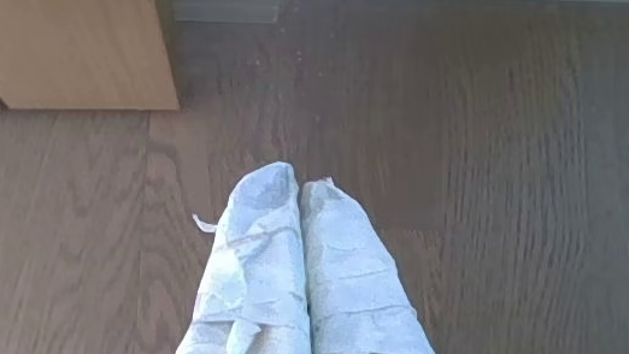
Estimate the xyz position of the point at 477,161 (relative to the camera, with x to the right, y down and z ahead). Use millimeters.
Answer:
(151, -13, 775)

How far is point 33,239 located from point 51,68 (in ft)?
0.570

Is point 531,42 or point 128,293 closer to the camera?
point 128,293

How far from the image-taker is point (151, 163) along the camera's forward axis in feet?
2.424

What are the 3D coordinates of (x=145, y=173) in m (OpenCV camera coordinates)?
(-0.162, -0.003, 0.735)

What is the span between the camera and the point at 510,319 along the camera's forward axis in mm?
741

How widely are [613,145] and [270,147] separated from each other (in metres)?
0.327

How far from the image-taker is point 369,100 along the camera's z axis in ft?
2.557

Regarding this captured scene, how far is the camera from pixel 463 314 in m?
0.738

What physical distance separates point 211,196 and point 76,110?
15.1 centimetres

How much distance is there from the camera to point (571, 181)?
78.0 cm

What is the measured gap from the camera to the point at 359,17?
800 millimetres

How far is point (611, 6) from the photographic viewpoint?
0.830 metres

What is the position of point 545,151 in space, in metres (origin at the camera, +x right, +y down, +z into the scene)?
(0.215, -0.023, 0.785)

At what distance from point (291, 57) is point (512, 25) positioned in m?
0.221

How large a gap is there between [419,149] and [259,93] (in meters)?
0.163

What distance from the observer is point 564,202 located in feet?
2.541

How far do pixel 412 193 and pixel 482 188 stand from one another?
0.218 ft

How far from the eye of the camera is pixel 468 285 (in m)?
0.745
